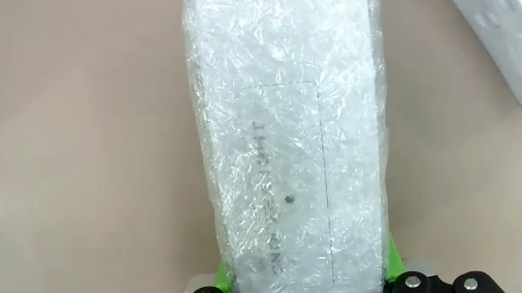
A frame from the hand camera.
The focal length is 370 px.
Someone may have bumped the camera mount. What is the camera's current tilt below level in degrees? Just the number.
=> 71
